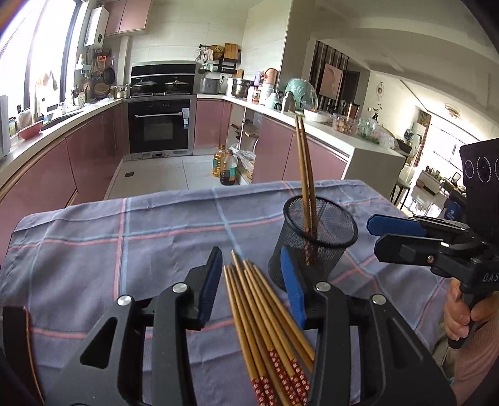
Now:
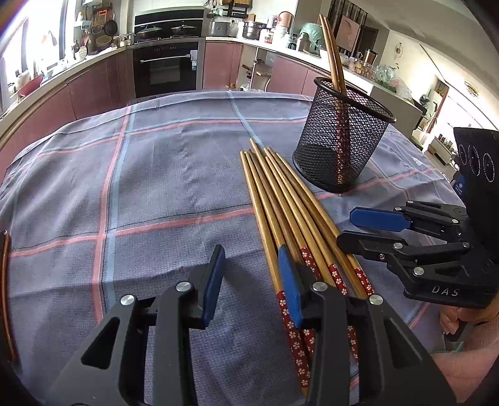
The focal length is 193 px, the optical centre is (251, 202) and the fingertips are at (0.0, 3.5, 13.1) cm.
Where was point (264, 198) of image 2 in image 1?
[241, 311]
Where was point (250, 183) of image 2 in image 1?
[231, 297]
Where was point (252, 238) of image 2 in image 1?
[232, 342]
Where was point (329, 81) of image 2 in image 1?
[300, 198]
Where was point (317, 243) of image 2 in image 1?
[282, 345]
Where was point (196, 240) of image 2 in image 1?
[192, 345]
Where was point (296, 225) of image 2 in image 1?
[266, 332]
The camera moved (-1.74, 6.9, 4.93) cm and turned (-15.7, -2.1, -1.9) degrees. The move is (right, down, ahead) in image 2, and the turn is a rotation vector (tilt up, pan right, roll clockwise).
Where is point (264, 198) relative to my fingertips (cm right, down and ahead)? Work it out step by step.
Same point in image 1: (241, 311)
Lens distortion: too large to triangulate
Estimated depth ≈ 16.5 cm
Right of the camera = (x - centre x) * depth / focal length = (264 - 251) * 16.5 / 193 = 1.1 cm
Down from the camera = (y - centre y) * depth / focal length = (198 - 202) * 16.5 / 193 = -0.3 cm
From the fingertips = (right, down, depth) - fingertips = (1.1, -0.3, 16.5) - (0.0, 3.5, 13.1) = (1.1, -3.8, 3.4) cm
Would the fingertips close on that exact spot? no
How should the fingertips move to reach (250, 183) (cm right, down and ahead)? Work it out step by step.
Same point in image 1: (231, 297)
Lens distortion: too large to triangulate
Estimated depth ≈ 17.5 cm
Right of the camera = (x - centre x) * depth / focal length = (250 - 251) * 17.5 / 193 = -0.1 cm
Down from the camera = (y - centre y) * depth / focal length = (183 - 202) * 17.5 / 193 = -1.7 cm
From the fingertips = (right, down, depth) - fingertips = (-0.1, -1.7, 17.5) - (0.0, 3.5, 13.1) = (-0.1, -5.2, 4.4) cm
Would the fingertips close on that exact spot? no
